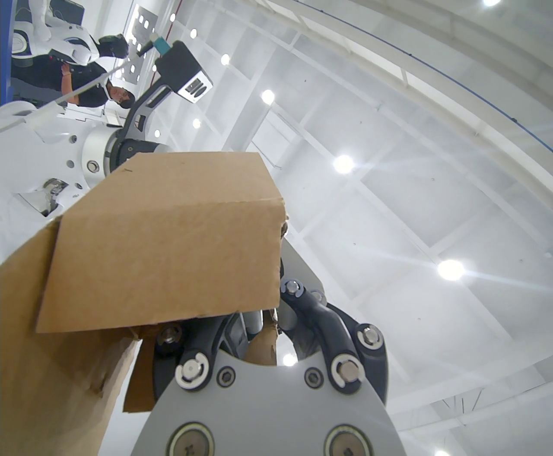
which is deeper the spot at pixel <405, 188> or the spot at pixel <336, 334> spot at pixel <405, 188>
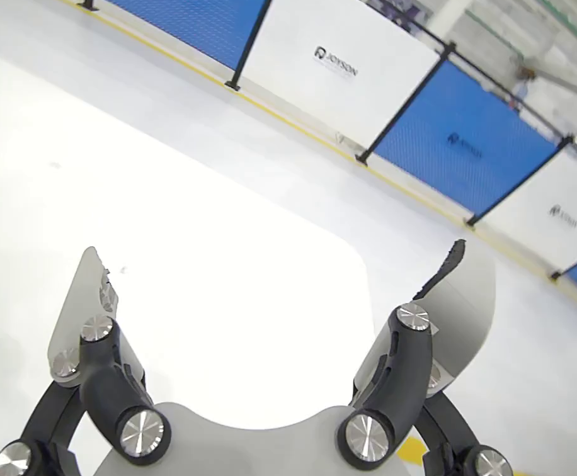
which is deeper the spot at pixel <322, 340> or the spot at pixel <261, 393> spot at pixel <322, 340>
